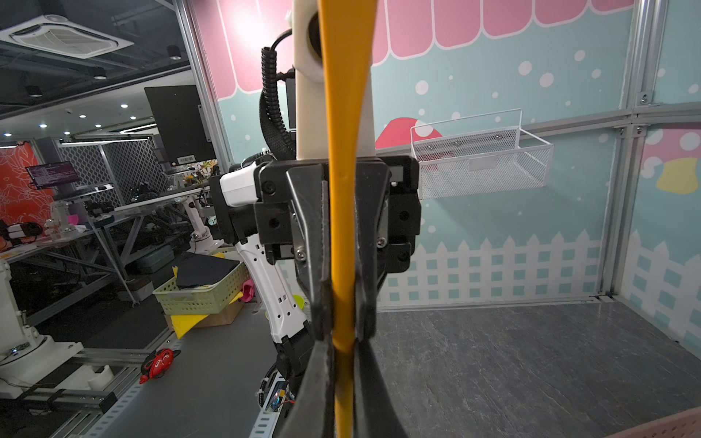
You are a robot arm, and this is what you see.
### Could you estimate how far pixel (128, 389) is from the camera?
I'd say 59.9 centimetres.

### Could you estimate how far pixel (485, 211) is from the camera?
I'd say 67.6 centimetres.

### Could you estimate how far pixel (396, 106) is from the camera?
I'd say 63.7 centimetres.

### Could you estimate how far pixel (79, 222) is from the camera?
I'd say 255.0 centimetres.

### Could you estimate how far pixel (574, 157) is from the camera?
I'd say 60.7 centimetres.

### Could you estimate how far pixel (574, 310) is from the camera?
I'd say 60.4 centimetres.

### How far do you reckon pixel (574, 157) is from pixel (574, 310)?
About 35.2 centimetres apart.

